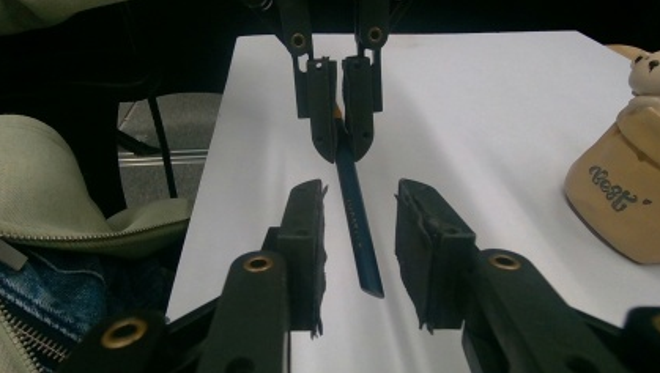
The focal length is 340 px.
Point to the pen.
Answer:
(359, 240)

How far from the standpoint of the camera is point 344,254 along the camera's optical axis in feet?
0.658

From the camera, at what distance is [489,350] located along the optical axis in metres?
0.064

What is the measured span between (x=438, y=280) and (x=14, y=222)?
0.649 ft

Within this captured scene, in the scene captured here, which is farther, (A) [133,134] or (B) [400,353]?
(A) [133,134]

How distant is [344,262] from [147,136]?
1.520m

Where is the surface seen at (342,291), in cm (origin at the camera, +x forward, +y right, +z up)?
(18.3, 0.7, -5.6)

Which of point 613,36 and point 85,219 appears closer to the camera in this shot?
point 85,219

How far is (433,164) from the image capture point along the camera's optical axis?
0.265 metres

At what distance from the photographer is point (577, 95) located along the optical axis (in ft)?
1.178

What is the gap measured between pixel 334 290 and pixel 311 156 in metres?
0.117

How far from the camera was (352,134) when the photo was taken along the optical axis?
0.139 m

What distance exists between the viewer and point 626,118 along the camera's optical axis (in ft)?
0.627

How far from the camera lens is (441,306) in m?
0.077

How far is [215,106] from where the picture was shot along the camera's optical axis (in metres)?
1.655

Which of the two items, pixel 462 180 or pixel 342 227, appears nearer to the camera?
pixel 342 227

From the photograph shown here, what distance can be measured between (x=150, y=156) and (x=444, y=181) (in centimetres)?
137.8

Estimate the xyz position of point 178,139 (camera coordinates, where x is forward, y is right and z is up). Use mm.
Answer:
(1453, -643, 201)
